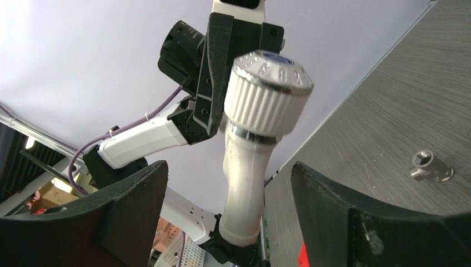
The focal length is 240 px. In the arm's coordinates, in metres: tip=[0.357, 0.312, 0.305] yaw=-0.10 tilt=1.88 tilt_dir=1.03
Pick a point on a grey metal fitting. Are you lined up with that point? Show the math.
Grey metal fitting: at (430, 168)
Going straight down, the gripper lands: below the picture
Gap right in the picture ≈ 0.097 m
Gap up in the picture ≈ 0.140 m
Picture right, in the arm's axes = (cos(yaw), sin(yaw)) = (cos(-0.10), sin(-0.10)) = (0.995, -0.100)
Picture up, in the arm's axes = (-sin(yaw), cos(yaw)) = (0.100, 0.995)
Move = gap right * picture right + gap up * picture up = 0.097 * (0.995, -0.100) + 0.140 * (0.100, 0.995) = (0.111, 0.130) m
Target = tip + move = (0.357, 0.312) + (0.111, 0.130) = (0.468, 0.442) m
Distance to move = sqrt(0.111^2 + 0.130^2) = 0.171 m
Lined up (within 0.02 m)? 0.171 >= 0.02, so no
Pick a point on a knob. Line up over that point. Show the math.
Knob: at (270, 86)
Going straight down, the gripper lands: below the picture
Gap right in the picture ≈ 0.054 m
Gap up in the picture ≈ -0.036 m (measured parallel to the ground, though from here the point appears above the landing spot)
Picture right, in the arm's axes = (cos(yaw), sin(yaw)) = (cos(-0.10), sin(-0.10)) = (0.995, -0.100)
Picture up, in the arm's axes = (-sin(yaw), cos(yaw)) = (0.100, 0.995)
Move = gap right * picture right + gap up * picture up = 0.054 * (0.995, -0.100) + (-0.036) * (0.100, 0.995) = (0.050, -0.041) m
Target = tip + move = (0.357, 0.312) + (0.050, -0.041) = (0.407, 0.271) m
Distance to move = sqrt(0.050^2 + (-0.041)^2) = 0.065 m
Lined up already (within 0.02 m)? 0.065 >= 0.02, so no
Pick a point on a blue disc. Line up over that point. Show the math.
Blue disc: at (274, 57)
Going straight down, the gripper lands: below the picture
Gap right in the picture ≈ 0.065 m
Gap up in the picture ≈ -0.014 m (measured parallel to the ground, though from here the point appears above the landing spot)
Picture right, in the arm's axes = (cos(yaw), sin(yaw)) = (cos(-0.10), sin(-0.10)) = (0.995, -0.100)
Picture up, in the arm's axes = (-sin(yaw), cos(yaw)) = (0.100, 0.995)
Move = gap right * picture right + gap up * picture up = 0.065 * (0.995, -0.100) + (-0.014) * (0.100, 0.995) = (0.063, -0.020) m
Target = tip + move = (0.357, 0.312) + (0.063, -0.020) = (0.420, 0.292) m
Distance to move = sqrt(0.063^2 + (-0.020)^2) = 0.066 m
Lined up already (within 0.02 m)? 0.066 >= 0.02, so no
